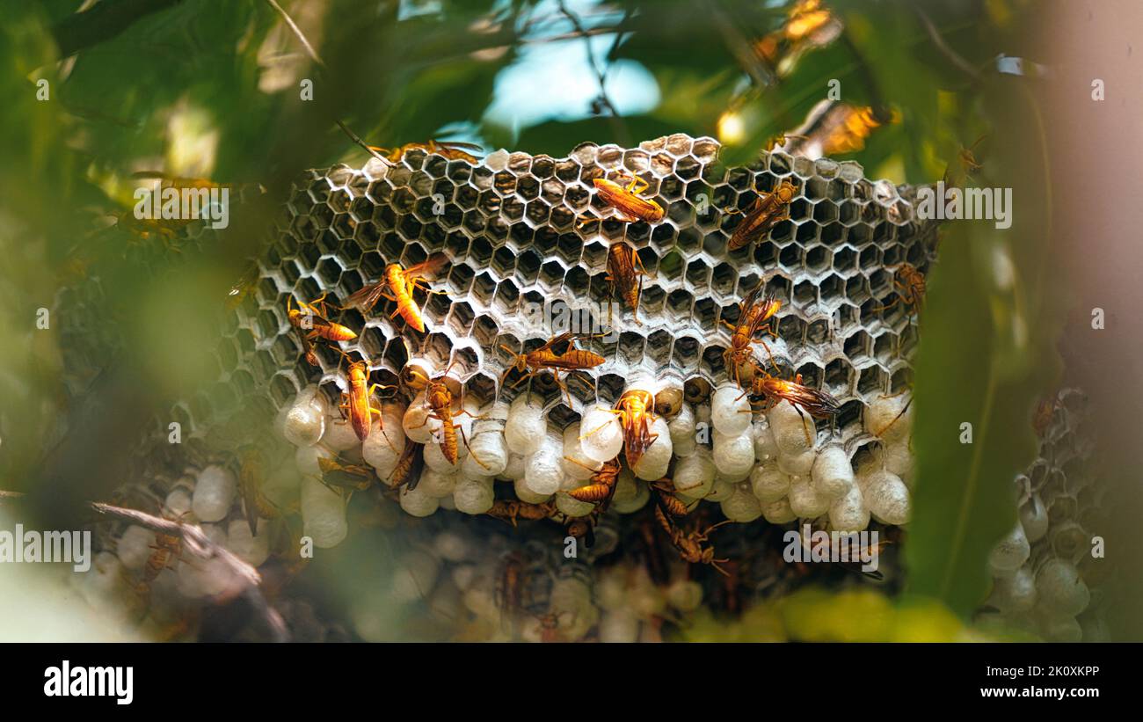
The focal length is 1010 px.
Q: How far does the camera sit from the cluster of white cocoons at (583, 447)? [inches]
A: 7.8 in.
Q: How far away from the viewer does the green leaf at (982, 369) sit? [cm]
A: 17.4 cm.
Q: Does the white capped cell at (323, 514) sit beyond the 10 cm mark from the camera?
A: Yep.
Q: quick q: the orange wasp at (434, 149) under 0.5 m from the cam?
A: Yep.
